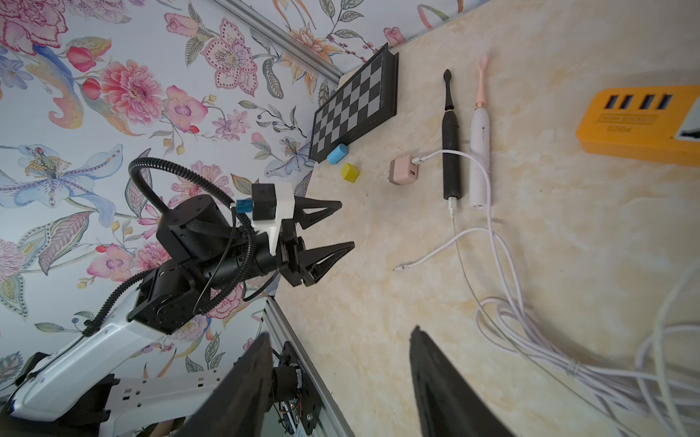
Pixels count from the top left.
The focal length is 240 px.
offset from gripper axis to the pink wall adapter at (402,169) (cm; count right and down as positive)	[10, 5]
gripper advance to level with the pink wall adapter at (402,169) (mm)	357
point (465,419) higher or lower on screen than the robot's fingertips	lower
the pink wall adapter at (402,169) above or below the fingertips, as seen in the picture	above
